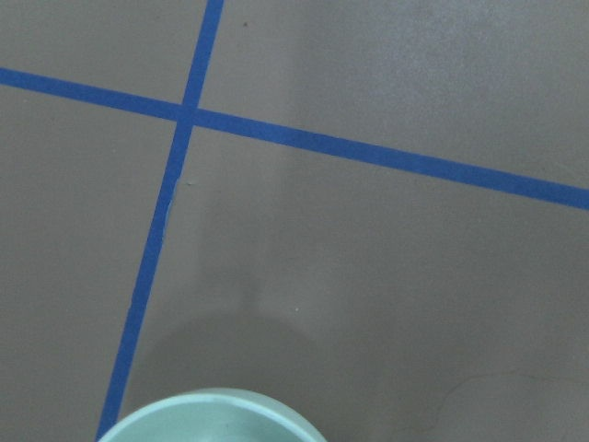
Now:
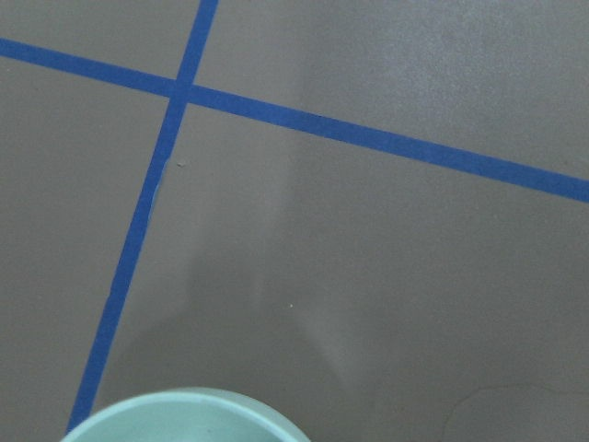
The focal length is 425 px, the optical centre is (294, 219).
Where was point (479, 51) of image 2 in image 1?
[461, 66]
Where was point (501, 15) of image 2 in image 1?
[480, 32]
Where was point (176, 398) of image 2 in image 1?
[198, 398]
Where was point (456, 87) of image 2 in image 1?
[441, 101]
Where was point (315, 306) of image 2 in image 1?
[318, 308]
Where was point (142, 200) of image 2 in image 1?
[155, 217]
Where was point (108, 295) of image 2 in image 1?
[129, 305]
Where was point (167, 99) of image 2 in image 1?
[174, 123]
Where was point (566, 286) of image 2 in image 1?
[547, 282]
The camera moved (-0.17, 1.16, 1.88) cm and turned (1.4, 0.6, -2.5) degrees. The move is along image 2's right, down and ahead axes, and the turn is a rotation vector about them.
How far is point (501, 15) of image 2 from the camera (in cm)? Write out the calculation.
In image 1: (480, 32)
Lens distortion: small
Corrected for the turn = (480, 32) rotated by (-1.4, -0.6, 2.5) degrees = (481, 53)
Shift in y = 53 − 15 = 38 px
Pixels from centre = 53 − 219 = -166 px
Depth = (focal length × move down − pixels from centre × move ahead) ÷ shift = (425 × 1.16 − (-166) × 1.88) ÷ 38 = (493 − (-312.08)) ÷ 38 = 805.08 ÷ 38 = 21.2 cm
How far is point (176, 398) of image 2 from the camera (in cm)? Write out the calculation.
In image 1: (198, 398)
Lens distortion: small
Corrected for the turn = (198, 398) rotated by (-1.4, -0.6, 2.5) degrees = (184, 406)
Shift in x = 184 − 176 = 8 px, too small to triangulate
Depth by eye ≈ 15.7 cm
